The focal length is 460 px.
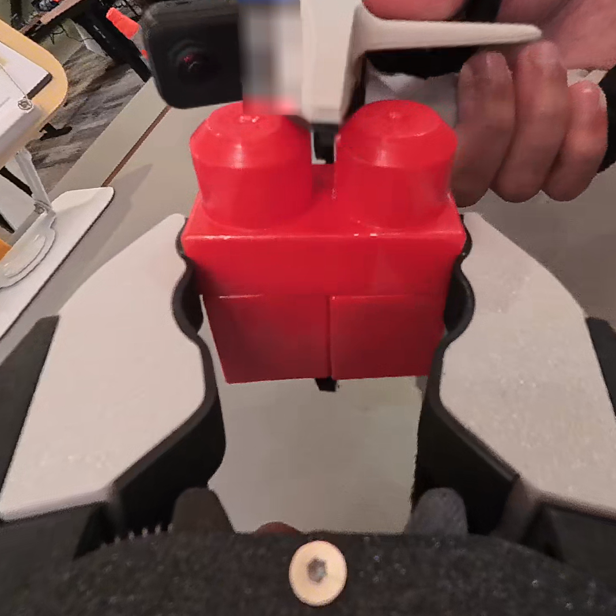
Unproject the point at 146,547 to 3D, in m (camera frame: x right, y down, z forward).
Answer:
(-0.018, 0.025, 0.056)

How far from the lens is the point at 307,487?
0.225 meters

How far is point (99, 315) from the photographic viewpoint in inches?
3.59

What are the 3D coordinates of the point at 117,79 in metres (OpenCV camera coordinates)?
(-1.823, -2.242, 4.269)

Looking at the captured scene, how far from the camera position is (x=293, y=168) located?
0.317 feet

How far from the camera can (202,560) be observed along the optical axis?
55 mm

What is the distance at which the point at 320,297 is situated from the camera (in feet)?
0.375

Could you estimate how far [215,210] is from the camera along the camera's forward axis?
10.3 cm

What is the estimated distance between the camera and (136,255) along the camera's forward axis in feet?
0.350

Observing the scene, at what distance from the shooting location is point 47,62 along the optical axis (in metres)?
0.477

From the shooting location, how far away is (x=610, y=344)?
82 millimetres

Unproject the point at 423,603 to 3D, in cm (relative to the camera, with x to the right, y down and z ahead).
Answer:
(1.2, 2.9, 5.1)
